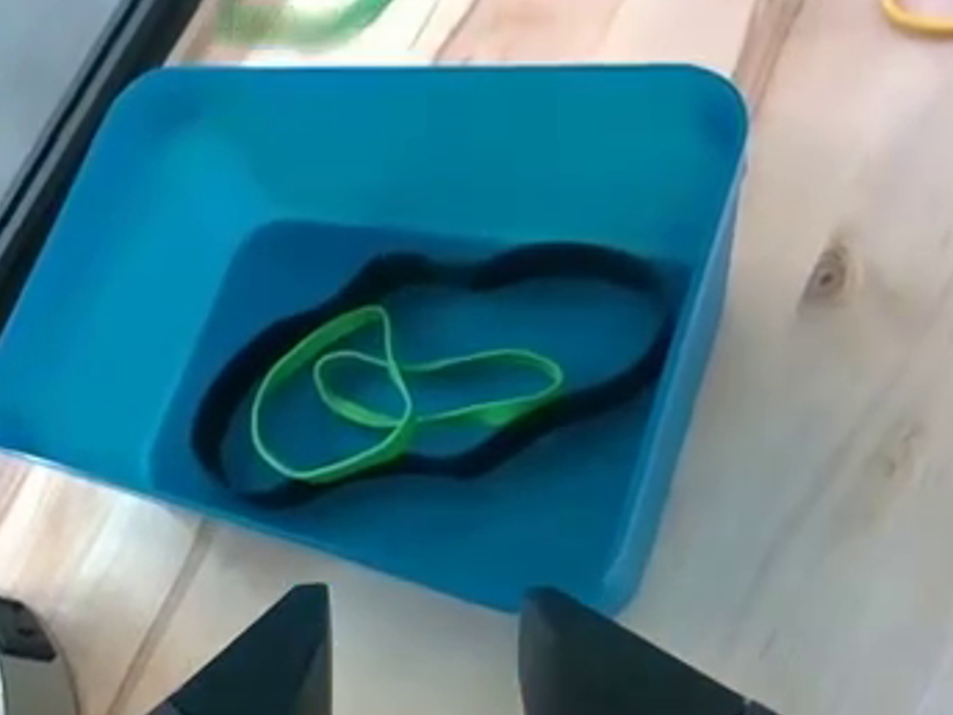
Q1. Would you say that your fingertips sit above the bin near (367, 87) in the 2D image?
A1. no

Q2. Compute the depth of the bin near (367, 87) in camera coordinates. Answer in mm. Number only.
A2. 239

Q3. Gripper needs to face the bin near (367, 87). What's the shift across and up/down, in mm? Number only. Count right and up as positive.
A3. [-5, +69]

